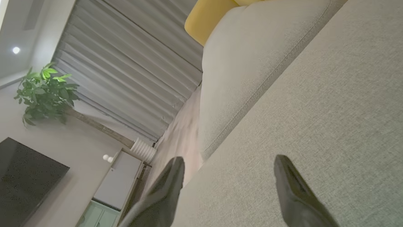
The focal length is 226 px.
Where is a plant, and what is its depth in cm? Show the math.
Pixel: (45, 95)
Edges: (30, 125), (59, 72)
Apparent size = √((59 − 30)² + (125 − 72)²) = 60 px
Real size ≈ 81.5 cm
Distance from the camera = focal length × real size / apparent size = 226 × 81.5 / 60 = 307.0 cm
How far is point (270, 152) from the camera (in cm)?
27.2
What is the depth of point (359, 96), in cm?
20.7
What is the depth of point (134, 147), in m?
3.405
